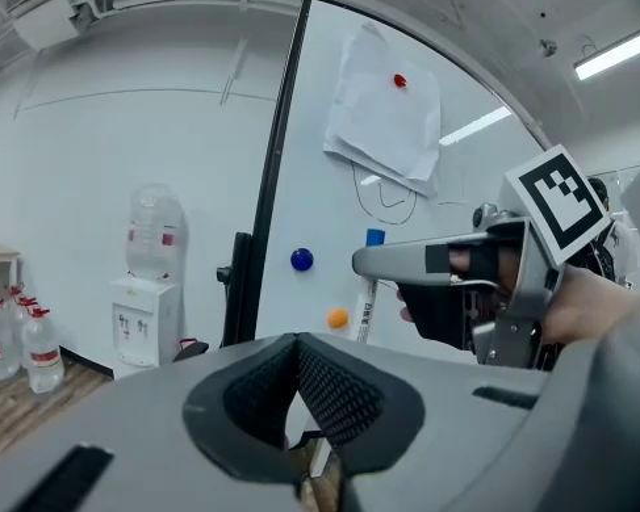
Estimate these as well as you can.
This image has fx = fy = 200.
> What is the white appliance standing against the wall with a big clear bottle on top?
A water dispenser
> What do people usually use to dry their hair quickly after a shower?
A hair dryer
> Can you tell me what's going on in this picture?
A hand-held gripper holds a blue-capped, marker-like item in front of a whiteboard with papers and magnets on it, with a water dispenser in the background.
> Say the depth of the spot at [167, 154]. (Unit: m) Leave out the unit.
0.919
> Compared to the spot at [189, 395], how much farther from the lens is the spot at [360, 257], in m? Leave out the unit.
0.117
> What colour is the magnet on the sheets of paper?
It is red.
> Check whether the distance from the camera to the spot at [264, 294] is below 0.5 meters.
Yes.
> Which is the closer of the two, the spot at [242, 142] or the point located at [368, 298]?
point located at [368, 298]
